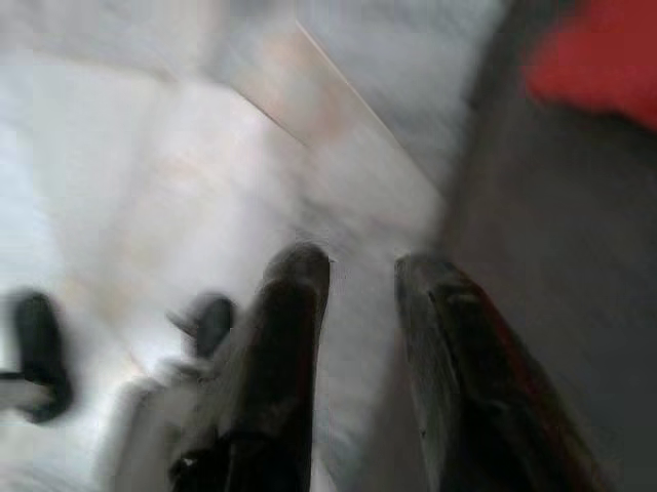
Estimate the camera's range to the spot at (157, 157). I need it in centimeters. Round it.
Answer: 63
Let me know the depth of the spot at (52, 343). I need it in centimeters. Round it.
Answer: 63
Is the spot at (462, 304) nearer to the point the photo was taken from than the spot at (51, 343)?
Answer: Yes.
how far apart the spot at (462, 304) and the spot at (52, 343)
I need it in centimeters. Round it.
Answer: 73
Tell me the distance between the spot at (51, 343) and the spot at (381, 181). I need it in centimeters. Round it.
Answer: 58
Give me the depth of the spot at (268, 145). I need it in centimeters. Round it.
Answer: 65
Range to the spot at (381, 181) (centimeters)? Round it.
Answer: 68
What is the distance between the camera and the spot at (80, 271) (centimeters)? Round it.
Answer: 62
